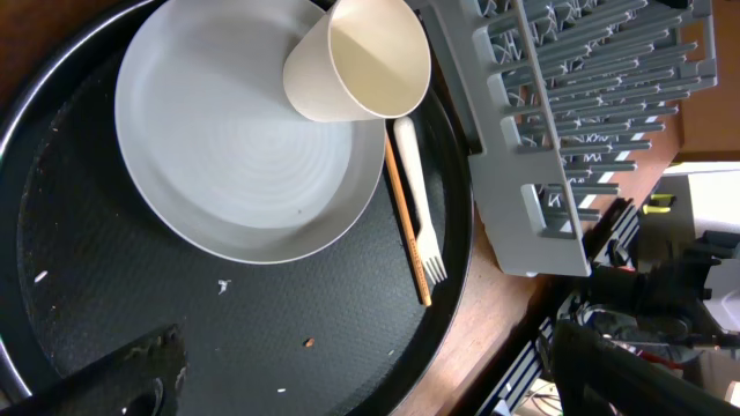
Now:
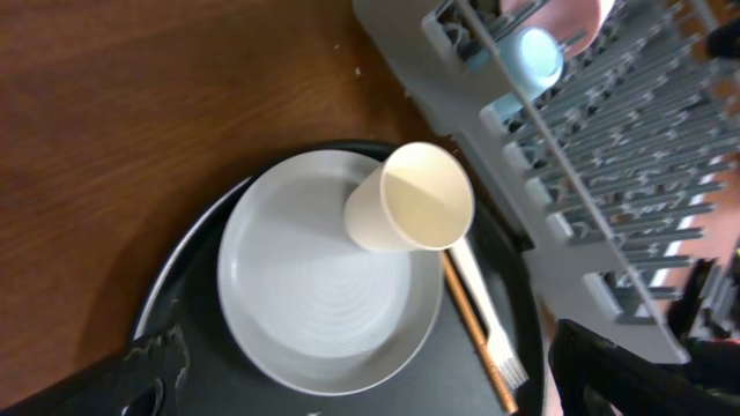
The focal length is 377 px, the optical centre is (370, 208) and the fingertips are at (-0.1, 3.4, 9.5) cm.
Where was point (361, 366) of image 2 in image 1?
[283, 241]
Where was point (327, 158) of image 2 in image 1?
[271, 1]
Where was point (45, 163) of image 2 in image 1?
out of view
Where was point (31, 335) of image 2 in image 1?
out of view
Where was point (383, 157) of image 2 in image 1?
[329, 4]
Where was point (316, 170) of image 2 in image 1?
[254, 8]
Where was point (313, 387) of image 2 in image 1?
[227, 253]
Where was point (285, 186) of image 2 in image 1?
[212, 18]
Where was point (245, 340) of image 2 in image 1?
[148, 191]
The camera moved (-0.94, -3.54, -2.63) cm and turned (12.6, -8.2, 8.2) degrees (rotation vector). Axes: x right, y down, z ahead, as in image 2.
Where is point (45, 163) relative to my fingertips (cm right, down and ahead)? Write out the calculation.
Same point in image 1: out of view, so can't triangulate
Depth ≈ 24.2 cm
Right of the camera ≈ -21.2 cm
Down from the camera ≈ -3.0 cm
From the fingertips = (right, down, depth) - fingertips = (-21.2, -3.0, 24.2) - (-0.1, 3.4, 9.5) = (-21.1, -6.4, 14.7) cm
Would the fingertips close on that exact spot? no
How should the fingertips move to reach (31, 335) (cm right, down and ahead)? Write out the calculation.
Same point in image 1: out of view, so can't triangulate
Depth ≈ 22.1 cm
Right of the camera ≈ -20.2 cm
Down from the camera ≈ 7.5 cm
From the fingertips = (right, down, depth) - fingertips = (-20.2, 7.5, 22.1) - (-0.1, 3.4, 9.5) = (-20.1, 4.1, 12.6) cm
Would the fingertips close on that exact spot? no
